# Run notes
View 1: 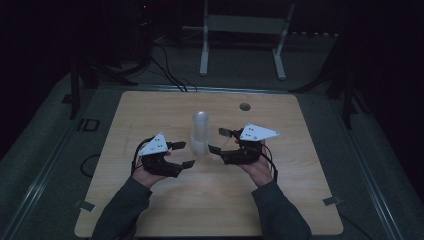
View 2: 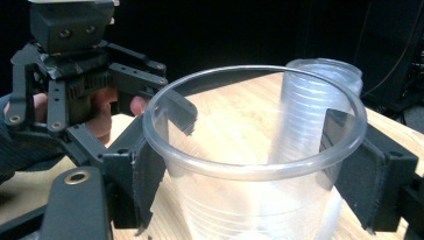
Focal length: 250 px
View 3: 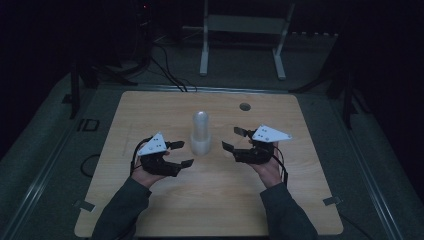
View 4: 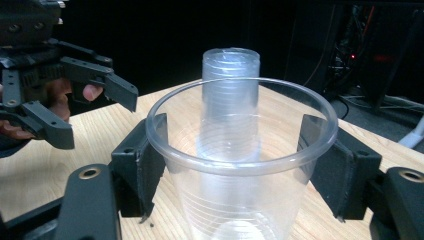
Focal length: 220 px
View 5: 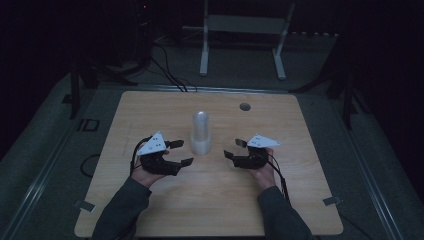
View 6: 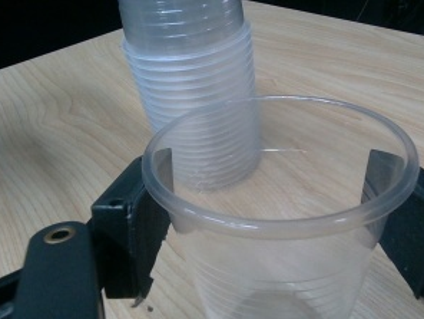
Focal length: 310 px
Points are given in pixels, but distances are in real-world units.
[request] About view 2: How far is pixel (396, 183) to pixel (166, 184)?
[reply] It comes to 29.6cm.
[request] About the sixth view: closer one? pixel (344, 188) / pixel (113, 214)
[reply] Pixel (113, 214) is in front.
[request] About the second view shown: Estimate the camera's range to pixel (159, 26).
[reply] About 90.8cm.
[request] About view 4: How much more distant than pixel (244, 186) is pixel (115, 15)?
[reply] Pixel (115, 15) is farther by 79.1cm.
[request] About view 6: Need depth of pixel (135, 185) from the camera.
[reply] Approximately 7.5cm.
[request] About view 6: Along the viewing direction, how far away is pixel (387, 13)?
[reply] 140.2cm.
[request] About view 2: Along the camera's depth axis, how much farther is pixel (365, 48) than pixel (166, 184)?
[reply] Close to 91.3cm.
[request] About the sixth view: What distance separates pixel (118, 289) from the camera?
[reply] Somewhere near 7.4cm.
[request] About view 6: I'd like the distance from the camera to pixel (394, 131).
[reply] Somewhere near 7.7cm.
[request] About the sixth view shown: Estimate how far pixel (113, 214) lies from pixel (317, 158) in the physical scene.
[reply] Around 6.2cm, point to point.
